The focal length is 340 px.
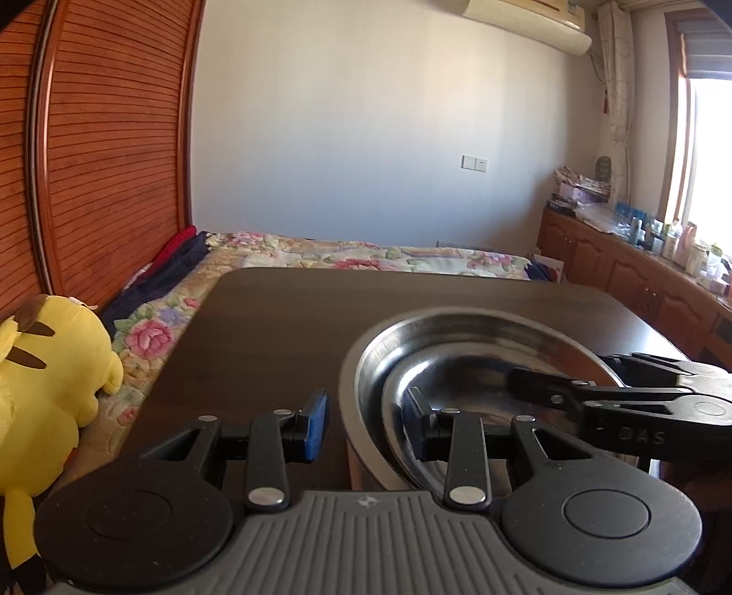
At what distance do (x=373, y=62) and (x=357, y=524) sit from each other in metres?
2.230

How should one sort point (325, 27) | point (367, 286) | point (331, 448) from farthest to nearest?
point (325, 27) > point (367, 286) > point (331, 448)

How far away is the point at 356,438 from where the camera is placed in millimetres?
126

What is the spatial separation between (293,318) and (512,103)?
2221mm

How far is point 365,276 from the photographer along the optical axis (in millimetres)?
480

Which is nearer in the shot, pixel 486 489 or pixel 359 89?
pixel 486 489

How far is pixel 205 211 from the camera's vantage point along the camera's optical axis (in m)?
1.996

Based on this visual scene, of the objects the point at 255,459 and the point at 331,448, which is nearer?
the point at 255,459

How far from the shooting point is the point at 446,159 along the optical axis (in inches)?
76.45

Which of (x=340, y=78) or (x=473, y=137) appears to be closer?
(x=340, y=78)

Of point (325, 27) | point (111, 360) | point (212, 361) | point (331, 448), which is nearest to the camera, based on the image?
point (331, 448)

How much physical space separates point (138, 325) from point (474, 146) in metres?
2.055

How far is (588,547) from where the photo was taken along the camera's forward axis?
0.040 metres

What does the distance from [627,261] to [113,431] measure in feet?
6.524

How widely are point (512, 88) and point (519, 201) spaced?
79.6cm

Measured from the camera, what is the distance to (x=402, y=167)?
1964mm

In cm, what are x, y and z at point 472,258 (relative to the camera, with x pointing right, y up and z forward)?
(45.0, 26.4, 143.8)

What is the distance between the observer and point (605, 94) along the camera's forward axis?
1.615m

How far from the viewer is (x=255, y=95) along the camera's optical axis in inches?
65.93

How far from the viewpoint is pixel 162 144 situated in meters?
0.862

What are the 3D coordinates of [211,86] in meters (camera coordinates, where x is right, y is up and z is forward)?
(-0.996, 1.452, 1.600)

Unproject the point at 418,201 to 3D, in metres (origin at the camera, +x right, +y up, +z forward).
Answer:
(0.306, 0.742, 2.069)

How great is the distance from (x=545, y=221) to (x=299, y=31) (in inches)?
80.79
